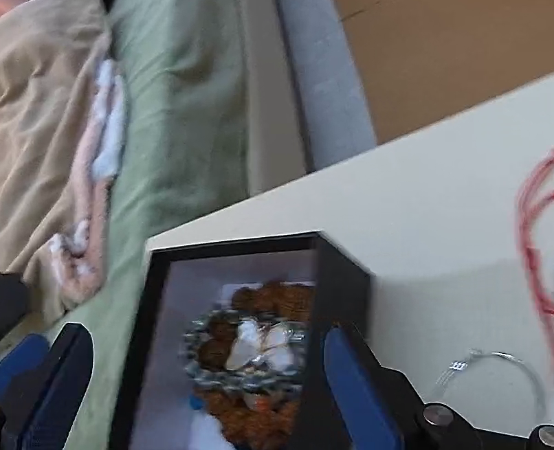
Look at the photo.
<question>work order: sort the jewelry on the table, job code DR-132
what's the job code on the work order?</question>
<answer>it's DR-132</answer>
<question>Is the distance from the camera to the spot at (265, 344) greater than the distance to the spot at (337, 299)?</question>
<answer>Yes</answer>
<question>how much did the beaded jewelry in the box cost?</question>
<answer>i can't tell what it cost from a photo.</answer>
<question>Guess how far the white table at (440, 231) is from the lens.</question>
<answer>Around 0.19 m</answer>
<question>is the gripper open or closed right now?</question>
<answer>it's open, with a gap between the two fingers.</answer>
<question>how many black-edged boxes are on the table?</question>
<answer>just one</answer>
